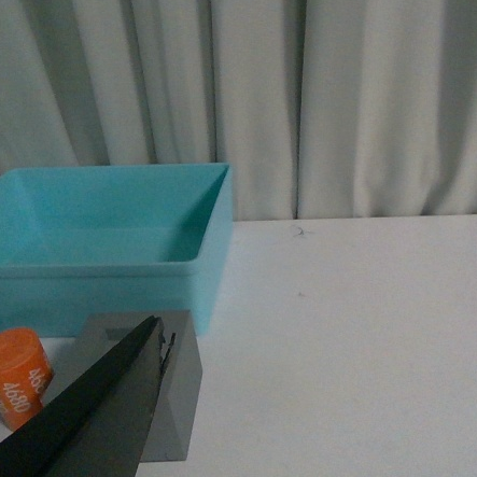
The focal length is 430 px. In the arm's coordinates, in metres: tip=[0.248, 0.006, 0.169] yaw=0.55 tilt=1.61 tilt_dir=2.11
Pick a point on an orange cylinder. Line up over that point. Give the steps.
Orange cylinder: pixel (12, 368)
Spot straight below the gripper: below the picture
Offset right in the picture: about -0.228 m
Offset up in the picture: about 0.164 m
Picture right, in the arm's axes = (cos(yaw), sin(yaw)) = (cos(0.55), sin(0.55)) = (0.853, 0.523)
Picture up, in the arm's axes = (-sin(yaw), cos(yaw)) = (-0.523, 0.853)
Move = offset right * picture right + offset up * picture up = -0.228 * (0.853, 0.523) + 0.164 * (-0.523, 0.853) = (-0.280, 0.021) m
Target = tip + move = (0.248, 0.006) + (-0.280, 0.021) = (-0.032, 0.027) m
Distance to move = sqrt((-0.280)^2 + 0.021^2) = 0.281 m
Lined up before the move (within 0.02 m)? 0.281 >= 0.02, so no
